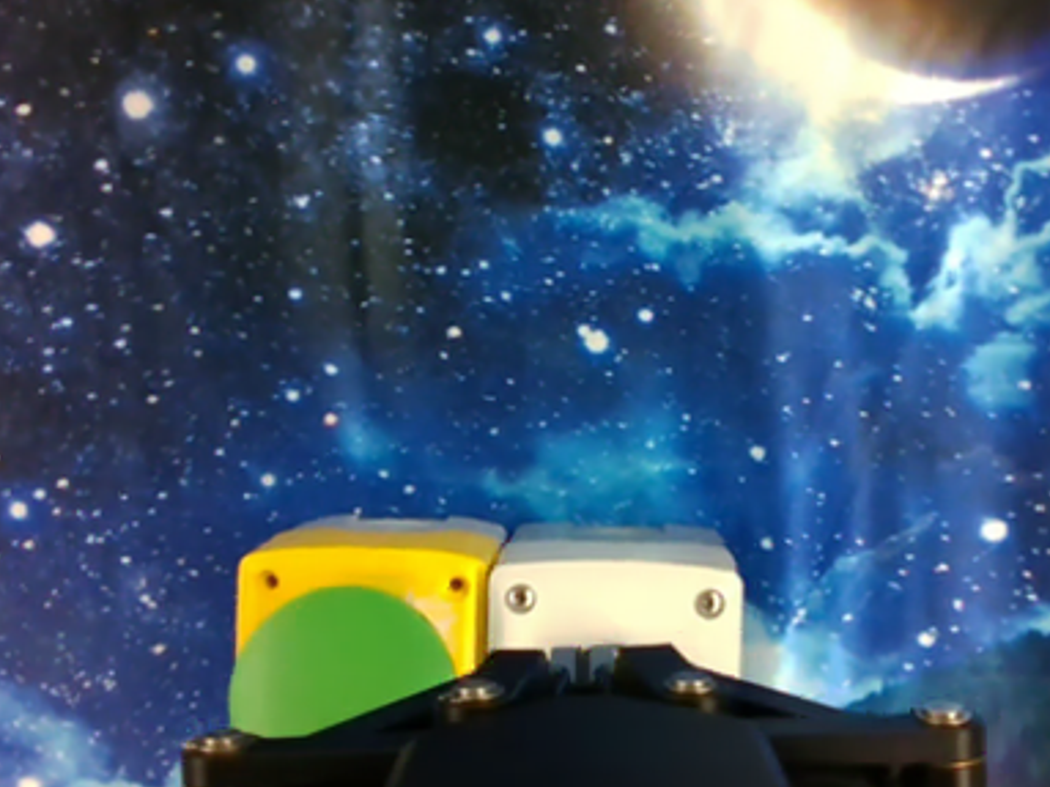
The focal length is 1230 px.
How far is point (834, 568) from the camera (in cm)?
40.7
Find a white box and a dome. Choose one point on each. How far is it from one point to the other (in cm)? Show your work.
White box: at (618, 588), depth ≈ 33.8 cm
Dome: at (341, 662), depth ≈ 32.6 cm
Offset across the image ≈ 7.5 cm
Depth offset = 33.8 - 32.6 = 1.2 cm
Total distance = sqrt(offset across the image^2 + depth offset^2) = sqrt(7.5^2 + 1.2^2) = 7.6 cm
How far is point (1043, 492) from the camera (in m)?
0.405
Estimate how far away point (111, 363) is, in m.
0.412
